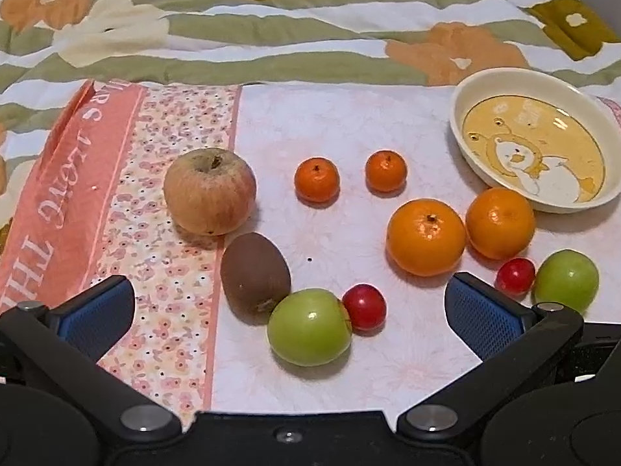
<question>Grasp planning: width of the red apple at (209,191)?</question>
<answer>Roughly 7.0 centimetres</answer>
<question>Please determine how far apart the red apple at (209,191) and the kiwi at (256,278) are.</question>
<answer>Roughly 7.2 centimetres</answer>
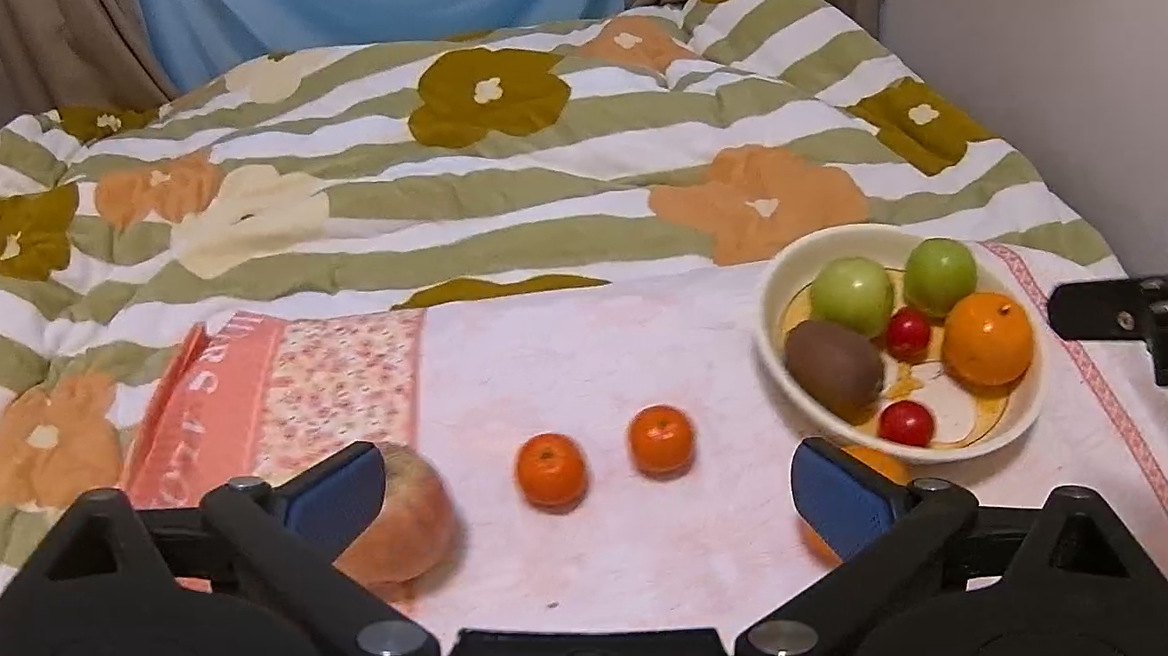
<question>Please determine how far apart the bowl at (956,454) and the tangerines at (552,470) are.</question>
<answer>Roughly 21.1 centimetres</answer>
